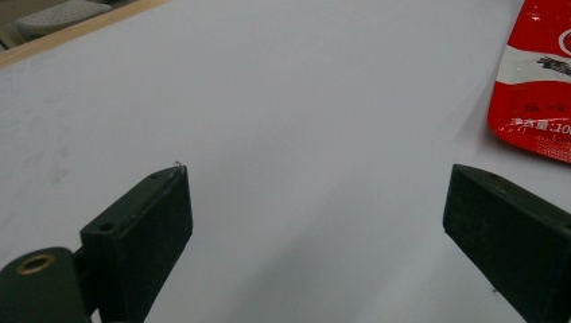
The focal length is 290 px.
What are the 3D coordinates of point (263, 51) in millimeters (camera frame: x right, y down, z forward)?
(-21, -102, 270)

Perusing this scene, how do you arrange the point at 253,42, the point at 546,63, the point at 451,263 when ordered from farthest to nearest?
the point at 253,42 → the point at 546,63 → the point at 451,263

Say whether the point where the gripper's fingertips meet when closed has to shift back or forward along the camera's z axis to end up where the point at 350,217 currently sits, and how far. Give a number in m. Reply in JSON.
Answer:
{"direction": "forward", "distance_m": 0.050}

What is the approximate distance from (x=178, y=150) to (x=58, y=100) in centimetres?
13.4

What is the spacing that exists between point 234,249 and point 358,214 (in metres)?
0.071

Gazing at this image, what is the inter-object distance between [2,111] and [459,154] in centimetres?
35.4

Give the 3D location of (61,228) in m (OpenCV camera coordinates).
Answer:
(-0.134, 0.040, 0.172)

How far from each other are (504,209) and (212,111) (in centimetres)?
19.6

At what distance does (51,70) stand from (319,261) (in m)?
0.303

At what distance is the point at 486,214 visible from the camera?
0.078m

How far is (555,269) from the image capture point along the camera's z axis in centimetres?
6.1

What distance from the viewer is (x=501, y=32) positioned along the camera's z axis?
26.2cm

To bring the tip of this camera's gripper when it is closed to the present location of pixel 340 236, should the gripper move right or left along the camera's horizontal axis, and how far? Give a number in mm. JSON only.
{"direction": "right", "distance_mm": 20}

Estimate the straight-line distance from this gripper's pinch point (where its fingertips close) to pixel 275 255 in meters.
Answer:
0.060

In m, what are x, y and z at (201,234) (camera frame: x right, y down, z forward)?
(-0.048, 0.041, 0.164)

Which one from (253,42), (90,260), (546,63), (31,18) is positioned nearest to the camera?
(90,260)

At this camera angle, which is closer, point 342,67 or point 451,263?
point 451,263

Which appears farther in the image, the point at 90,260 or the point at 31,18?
the point at 31,18

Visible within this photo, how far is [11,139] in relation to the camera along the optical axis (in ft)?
0.727

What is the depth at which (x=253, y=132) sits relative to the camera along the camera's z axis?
0.209 metres

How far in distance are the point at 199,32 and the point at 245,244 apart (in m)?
0.235

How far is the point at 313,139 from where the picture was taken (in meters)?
0.201

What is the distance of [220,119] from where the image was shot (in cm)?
22.0

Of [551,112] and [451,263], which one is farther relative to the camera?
[551,112]

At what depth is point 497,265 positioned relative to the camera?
7.6cm

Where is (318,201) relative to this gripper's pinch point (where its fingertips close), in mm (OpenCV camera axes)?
(10, 16, 58)

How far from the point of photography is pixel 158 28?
1.017 feet
